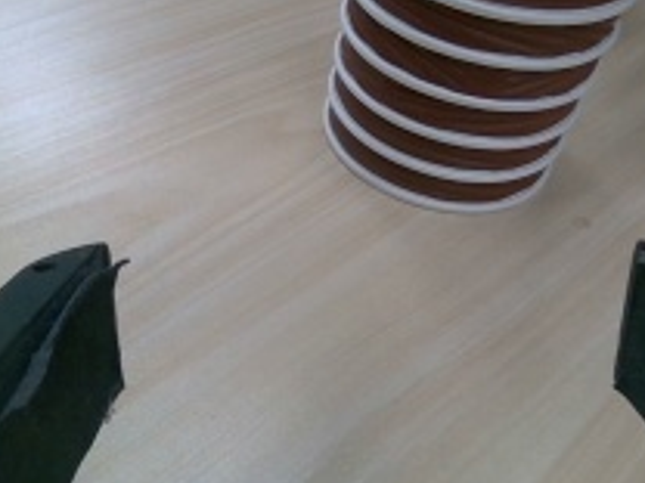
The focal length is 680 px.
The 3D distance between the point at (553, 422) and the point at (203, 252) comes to 11.2 cm.
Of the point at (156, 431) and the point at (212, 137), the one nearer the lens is the point at (156, 431).
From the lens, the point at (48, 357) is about 7.5 cm away.
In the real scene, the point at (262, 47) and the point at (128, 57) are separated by 5.7 cm, point to point.
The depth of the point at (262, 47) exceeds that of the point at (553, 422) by 10.8 cm.
